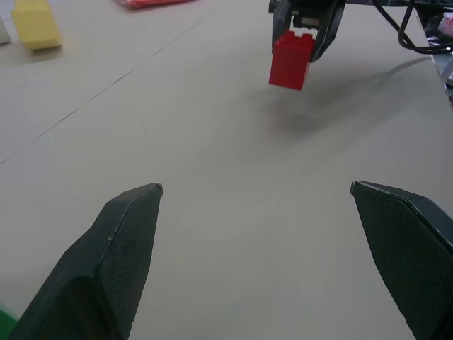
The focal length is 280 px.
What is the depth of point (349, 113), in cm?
30.1
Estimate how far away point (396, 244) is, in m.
0.076
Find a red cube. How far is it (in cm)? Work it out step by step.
Pixel: (291, 59)
Endpoints: (272, 54), (308, 63)
Size in pixels = √((308 - 272)² + (63 - 54)²) = 37 px
True size ≈ 3.5 cm
Depth = focal length × true size / size in pixels = 280 × 3.5 / 37 = 26.5 cm
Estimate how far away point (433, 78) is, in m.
0.365
